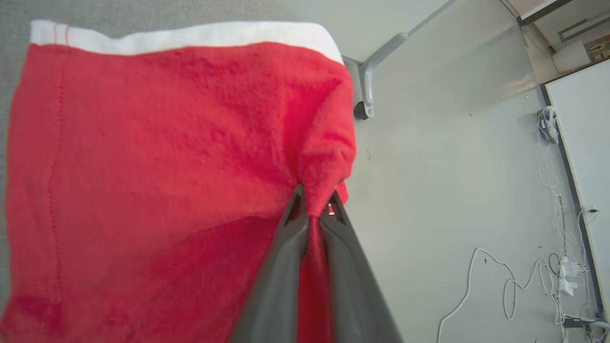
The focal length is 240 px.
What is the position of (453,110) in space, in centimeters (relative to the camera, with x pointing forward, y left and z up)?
(136.0, -87.5, 35.2)

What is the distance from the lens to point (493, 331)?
1.10m

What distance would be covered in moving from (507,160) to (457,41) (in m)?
0.92

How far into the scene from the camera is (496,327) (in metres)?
1.12

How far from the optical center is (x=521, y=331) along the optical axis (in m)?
1.25

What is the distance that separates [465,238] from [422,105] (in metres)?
0.69

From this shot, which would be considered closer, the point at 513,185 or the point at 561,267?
the point at 513,185

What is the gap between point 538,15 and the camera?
2.67m

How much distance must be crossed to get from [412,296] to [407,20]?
93.9 cm

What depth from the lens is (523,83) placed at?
2256mm

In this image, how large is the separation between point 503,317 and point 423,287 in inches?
27.43

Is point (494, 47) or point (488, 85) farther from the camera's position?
point (494, 47)

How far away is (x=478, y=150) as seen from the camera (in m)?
1.42

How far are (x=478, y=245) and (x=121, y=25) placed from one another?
1.53 meters

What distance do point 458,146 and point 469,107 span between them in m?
0.38

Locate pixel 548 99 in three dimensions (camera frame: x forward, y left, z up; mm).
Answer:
(2557, -2808, 821)

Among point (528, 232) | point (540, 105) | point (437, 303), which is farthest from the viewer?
point (540, 105)

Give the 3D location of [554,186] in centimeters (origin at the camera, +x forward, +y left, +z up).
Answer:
(207.9, -232.3, -14.5)

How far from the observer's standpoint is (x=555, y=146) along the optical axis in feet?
7.87

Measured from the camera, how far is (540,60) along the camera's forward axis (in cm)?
283.2

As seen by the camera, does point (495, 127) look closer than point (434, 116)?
No

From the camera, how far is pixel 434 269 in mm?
975

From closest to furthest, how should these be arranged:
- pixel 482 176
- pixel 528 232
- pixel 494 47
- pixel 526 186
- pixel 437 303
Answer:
pixel 437 303 < pixel 482 176 < pixel 528 232 < pixel 526 186 < pixel 494 47
